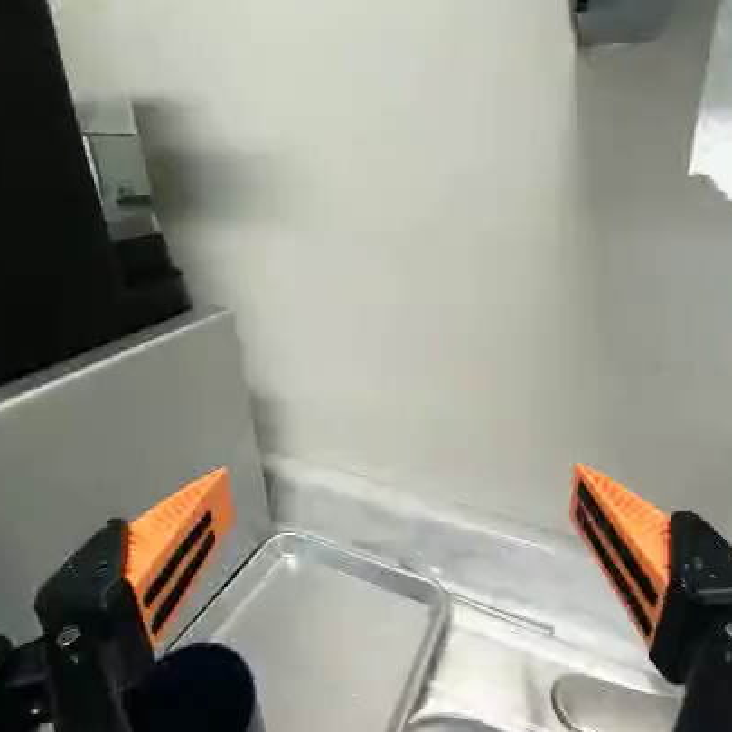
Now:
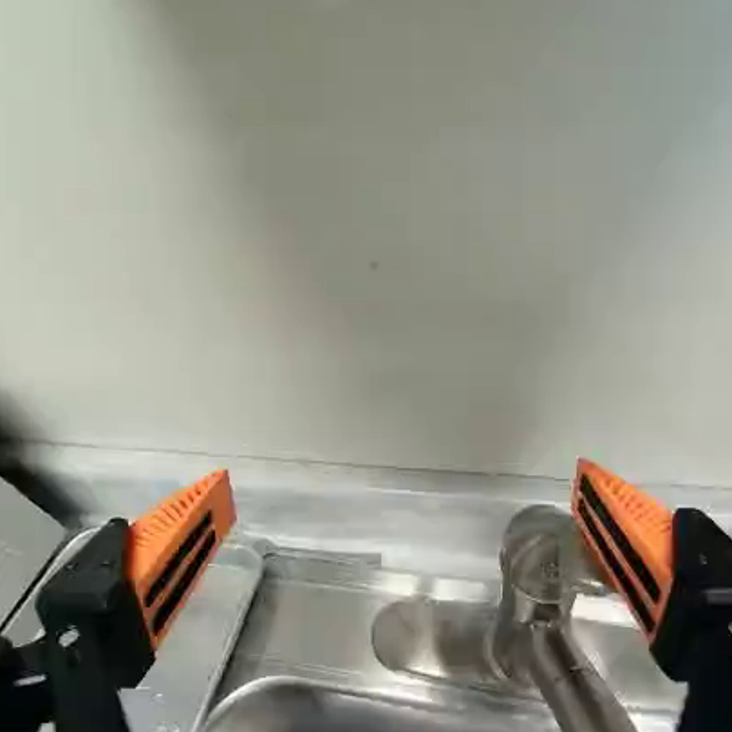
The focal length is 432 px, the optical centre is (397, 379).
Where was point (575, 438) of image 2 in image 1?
out of view
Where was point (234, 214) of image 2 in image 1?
[564, 311]
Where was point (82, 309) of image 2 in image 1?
[394, 353]
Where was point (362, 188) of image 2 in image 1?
[674, 312]
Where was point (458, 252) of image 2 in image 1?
out of view
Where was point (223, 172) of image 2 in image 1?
[573, 284]
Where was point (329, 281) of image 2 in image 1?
[615, 369]
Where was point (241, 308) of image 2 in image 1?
[528, 375]
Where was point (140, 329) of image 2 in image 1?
[431, 376]
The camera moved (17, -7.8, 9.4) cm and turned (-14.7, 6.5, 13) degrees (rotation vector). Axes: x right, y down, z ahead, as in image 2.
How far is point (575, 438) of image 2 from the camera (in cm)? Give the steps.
Same point in image 1: out of view, so can't triangulate
Depth by eye ≈ 33.3 cm
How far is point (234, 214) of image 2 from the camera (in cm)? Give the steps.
Same point in image 1: (564, 311)
Lens distortion: small
Without the rotation = (564, 311) rotated by (14.7, -6.5, -13) degrees = (489, 162)
Parallax in x = 489 - 234 = 255 px
Pixels from centre = 489 - 397 = 92 px
Depth = (focal length * move right - pixels from centre * move ahead) / parallax = (432 * 17 - 92 * 9.4) / 255 = (7344 - 864.8) / 255 = 6479.2 / 255 = 25.4 cm
